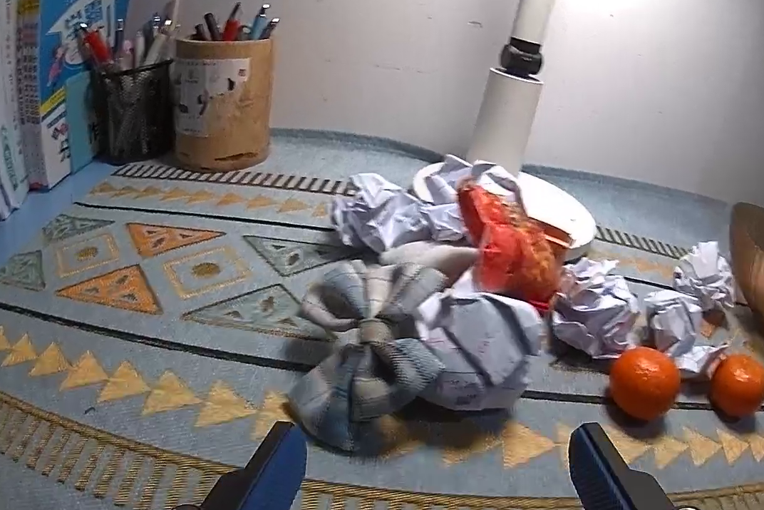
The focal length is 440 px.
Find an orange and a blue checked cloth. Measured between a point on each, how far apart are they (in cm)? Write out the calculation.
Orange: at (642, 379), depth: about 19.2 cm
Blue checked cloth: at (376, 369), depth: about 16.4 cm
Offset in the image plane: about 12.3 cm
Depth offset = 19.2 - 16.4 = 2.8 cm
Total distance = sqrt(offset in the image plane^2 + depth offset^2) = sqrt(12.3^2 + 2.8^2) = 12.6 cm
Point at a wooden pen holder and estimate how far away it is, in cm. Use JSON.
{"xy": [226, 79], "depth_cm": 29.4}
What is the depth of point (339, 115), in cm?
40.5
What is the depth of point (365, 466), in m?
0.164
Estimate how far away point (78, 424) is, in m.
0.141
